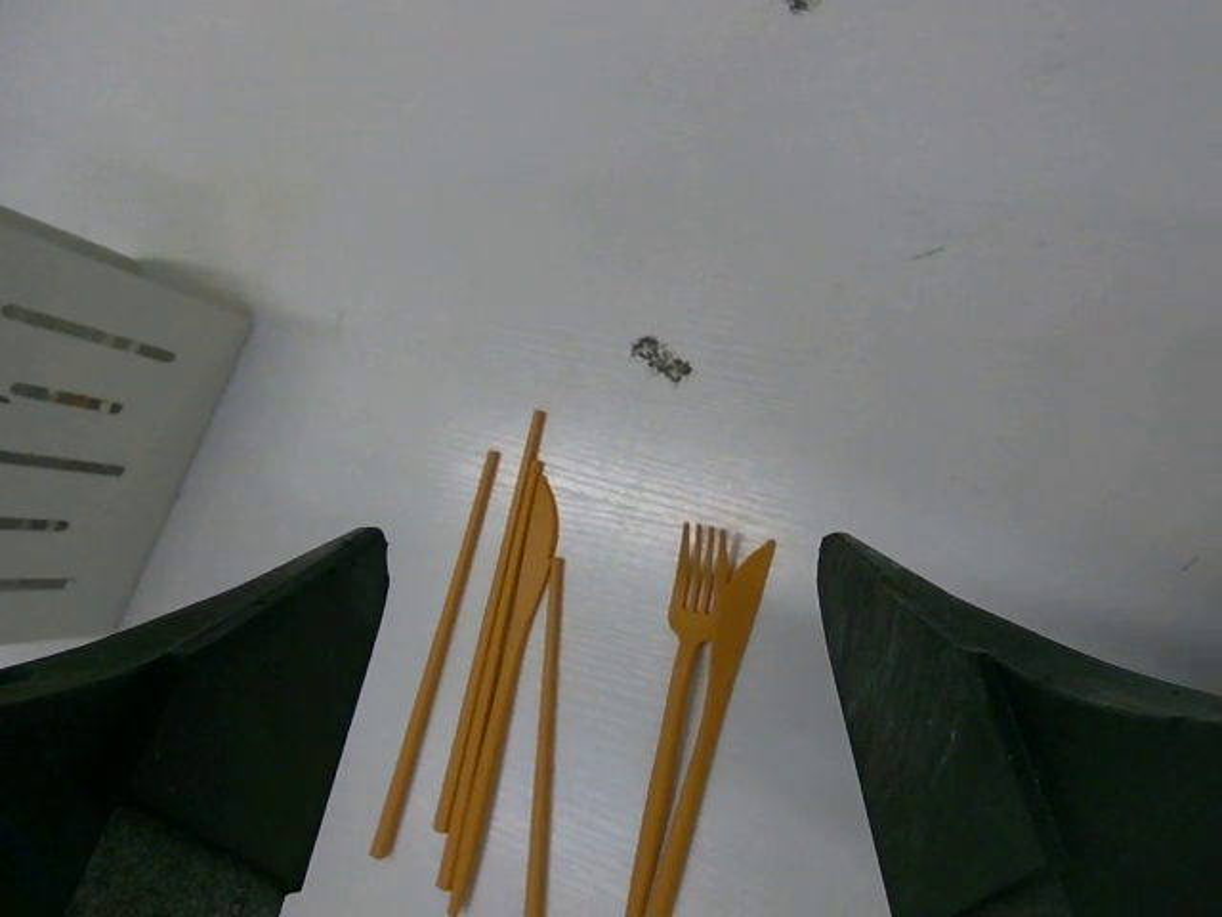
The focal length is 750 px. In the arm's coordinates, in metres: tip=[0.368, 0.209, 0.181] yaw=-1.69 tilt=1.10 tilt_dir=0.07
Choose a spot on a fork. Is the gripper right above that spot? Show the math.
Fork: pixel (701, 572)
Going straight down, the gripper lands at: (756, 574)
Offset right in the image ≈ -0.022 m
Offset up in the image ≈ 0.001 m
Image right, in the arm's axes = (cos(yaw), sin(yaw)) = (cos(-1.69), sin(-1.69)) = (-0.119, -0.993)
Image up, in the arm's axes = (-sin(yaw), cos(yaw)) = (0.993, -0.119)
Move = offset right · image right + offset up · image up = -0.022 · (-0.119, -0.993) + 0.001 · (0.993, -0.119) = (0.004, 0.022) m
Target = tip + move = (0.368, 0.209) + (0.004, 0.022) = (0.372, 0.231) m
Distance to move = √(0.004² + 0.022²) = 0.022 m
Lined up (within 0.02 m)? 0.022 ≥ 0.02, so no
